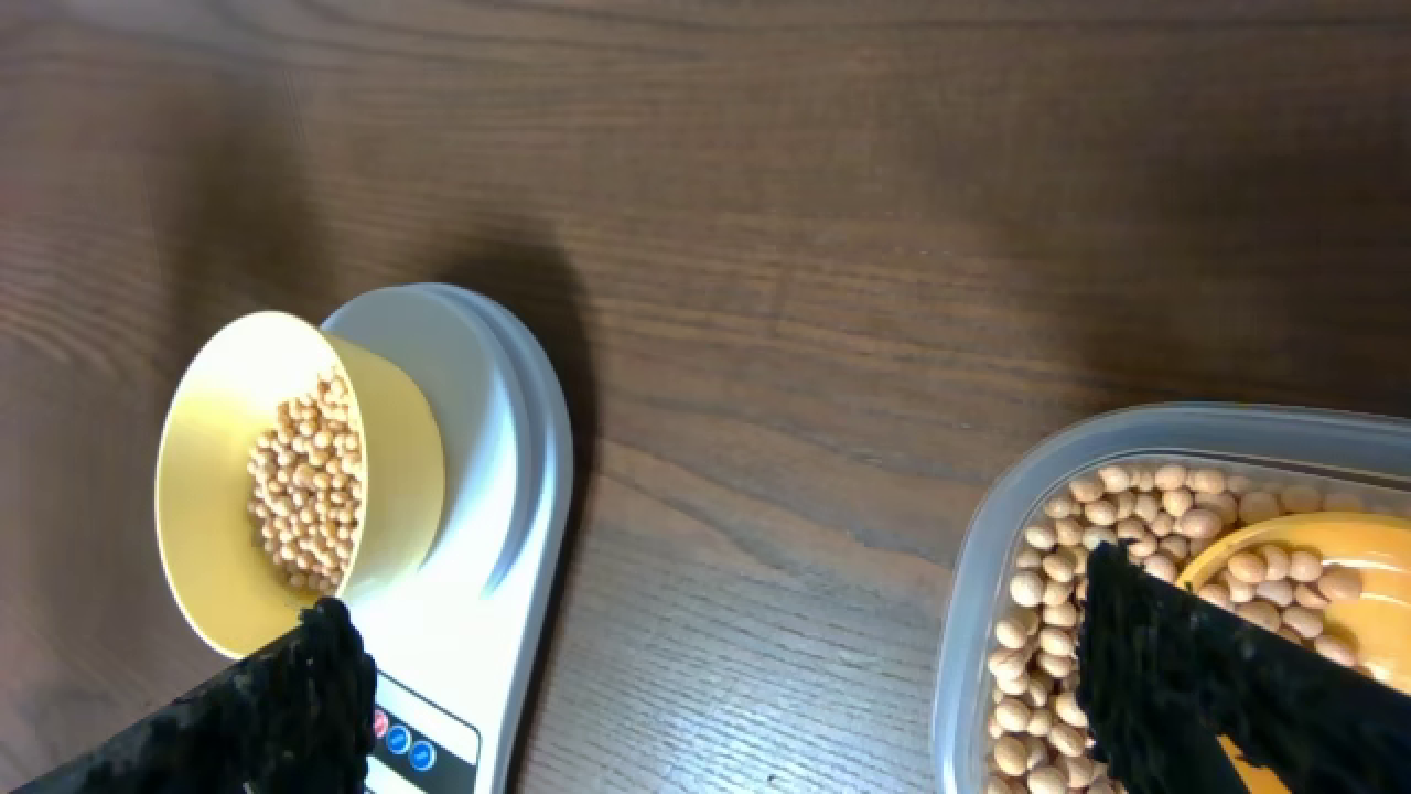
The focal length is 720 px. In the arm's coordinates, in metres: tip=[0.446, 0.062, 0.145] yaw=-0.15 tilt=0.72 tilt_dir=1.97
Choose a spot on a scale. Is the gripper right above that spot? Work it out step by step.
Scale: at (448, 625)
Going straight down, the gripper lands at: (894, 573)
Offset right in the picture ≈ -0.167 m
Offset up in the picture ≈ -0.025 m
Picture right, in the arm's axes = (cos(yaw), sin(yaw)) = (cos(-0.15), sin(-0.15)) = (0.989, -0.149)
Picture up, in the arm's axes = (-sin(yaw), cos(yaw)) = (0.149, 0.989)
Move = offset right × picture right + offset up × picture up = -0.167 × (0.989, -0.149) + (-0.025) × (0.149, 0.989) = (-0.169, 0.000) m
Target = tip + move = (0.446, 0.062) + (-0.169, 0.000) = (0.277, 0.062) m
Distance to move = √((-0.169)² + 0.000²) = 0.169 m
Lined up (within 0.02 m)? 0.169 ≥ 0.02, so no
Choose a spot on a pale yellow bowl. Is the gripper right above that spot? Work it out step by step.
Pale yellow bowl: at (256, 365)
Going straight down, the gripper lands at: (894, 573)
Offset right in the picture ≈ -0.222 m
Offset up in the picture ≈ 0.072 m
Picture right, in the arm's axes = (cos(yaw), sin(yaw)) = (cos(-0.15), sin(-0.15)) = (0.989, -0.149)
Picture up, in the arm's axes = (-sin(yaw), cos(yaw)) = (0.149, 0.989)
Move = offset right × picture right + offset up × picture up = -0.222 × (0.989, -0.149) + 0.072 × (0.149, 0.989) = (-0.209, 0.104) m
Target = tip + move = (0.446, 0.062) + (-0.209, 0.104) = (0.237, 0.166) m
Distance to move = √((-0.209)² + 0.104²) = 0.233 m
Lined up (within 0.02 m)? 0.233 ≥ 0.02, so no
